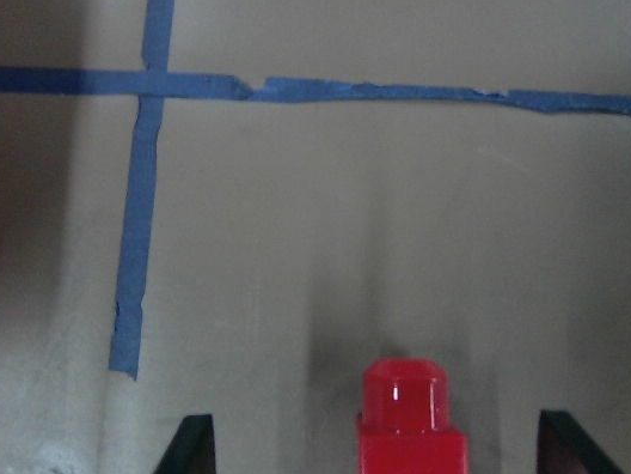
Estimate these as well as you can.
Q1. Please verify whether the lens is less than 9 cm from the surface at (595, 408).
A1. no

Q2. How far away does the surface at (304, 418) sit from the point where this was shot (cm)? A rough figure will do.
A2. 19

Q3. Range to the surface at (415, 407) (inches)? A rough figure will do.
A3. 7

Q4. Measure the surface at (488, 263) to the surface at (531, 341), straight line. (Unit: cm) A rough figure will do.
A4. 3

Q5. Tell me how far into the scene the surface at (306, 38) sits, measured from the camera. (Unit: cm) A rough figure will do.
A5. 21

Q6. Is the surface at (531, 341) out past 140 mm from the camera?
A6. yes

